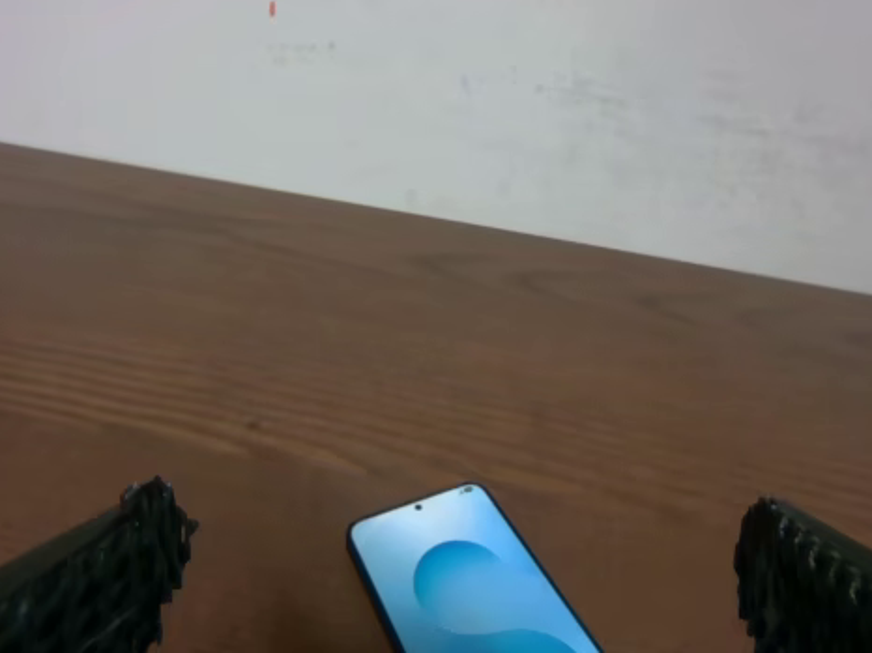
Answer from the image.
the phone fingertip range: 18.6 cm
